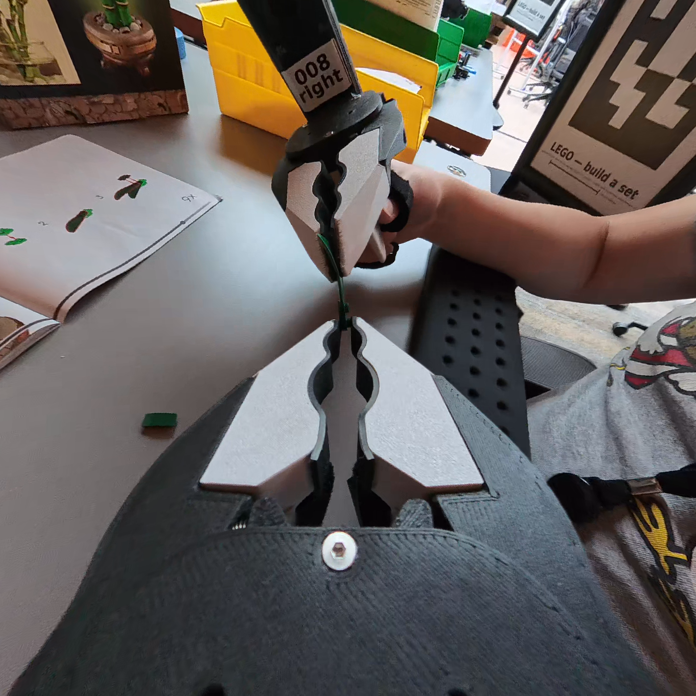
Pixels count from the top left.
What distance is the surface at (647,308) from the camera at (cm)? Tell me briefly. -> Roughly 182.0 cm from the viewpoint.
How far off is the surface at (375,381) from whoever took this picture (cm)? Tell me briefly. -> Roughly 9.4 cm from the viewpoint.
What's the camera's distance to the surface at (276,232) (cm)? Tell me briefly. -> Depth: 30.3 cm.
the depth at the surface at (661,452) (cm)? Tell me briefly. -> Approximately 18.8 cm.
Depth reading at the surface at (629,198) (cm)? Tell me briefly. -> Roughly 39.4 cm.
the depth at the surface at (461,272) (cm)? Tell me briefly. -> Depth: 30.6 cm.
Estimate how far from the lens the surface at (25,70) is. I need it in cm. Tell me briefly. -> 27.5 cm, roughly.
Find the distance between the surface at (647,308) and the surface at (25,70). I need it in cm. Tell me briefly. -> About 266.4 cm.
